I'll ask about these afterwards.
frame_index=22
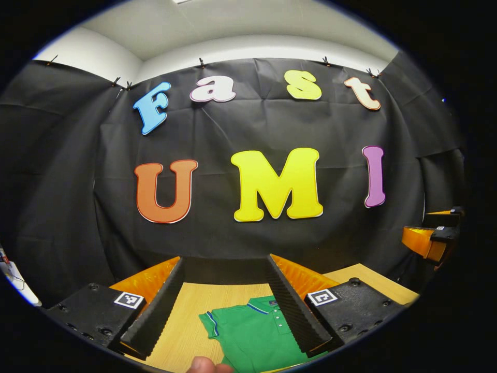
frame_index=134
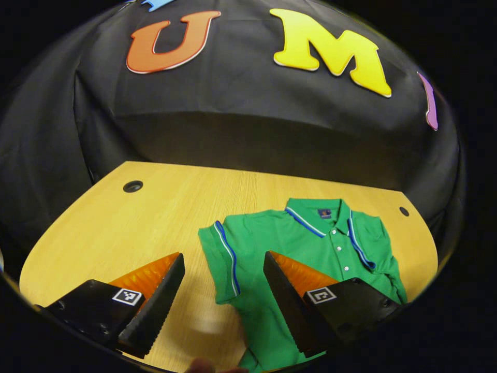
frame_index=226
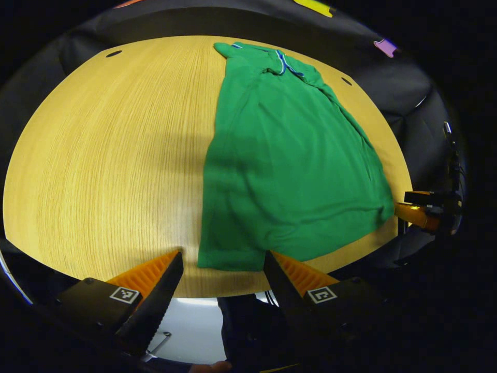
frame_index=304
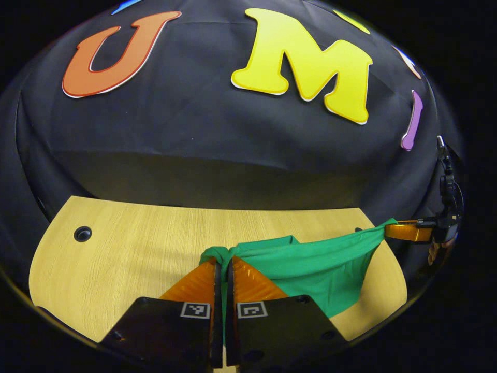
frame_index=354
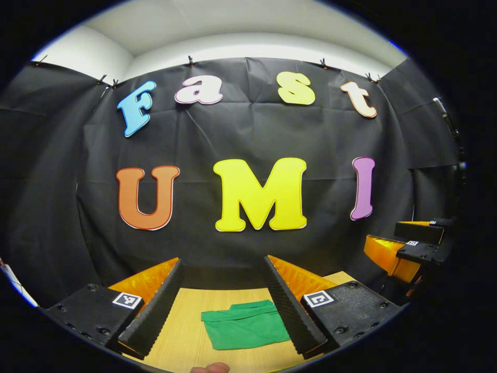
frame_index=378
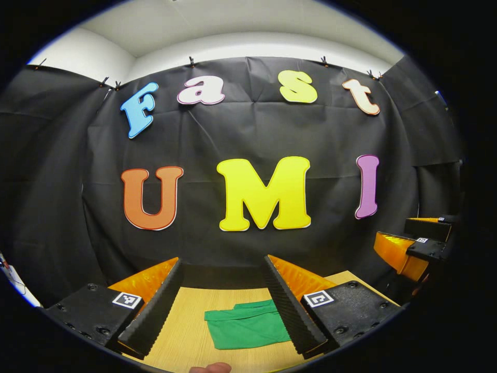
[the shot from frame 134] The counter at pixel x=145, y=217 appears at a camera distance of 10.5 in.
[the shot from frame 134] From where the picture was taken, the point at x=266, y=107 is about 13.5 in away.
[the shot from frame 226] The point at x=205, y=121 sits 6.7 in from the camera.
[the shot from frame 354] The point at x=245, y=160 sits 24.3 in from the camera.
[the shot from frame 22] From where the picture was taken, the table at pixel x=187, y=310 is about 15.0 in away.
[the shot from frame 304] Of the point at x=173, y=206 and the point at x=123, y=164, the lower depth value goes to the point at x=123, y=164.
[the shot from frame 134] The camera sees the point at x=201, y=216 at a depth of 11.7 in.
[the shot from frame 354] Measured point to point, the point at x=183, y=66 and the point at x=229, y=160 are 27.0 in apart.
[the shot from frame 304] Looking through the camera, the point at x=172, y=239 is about 12.0 in away.
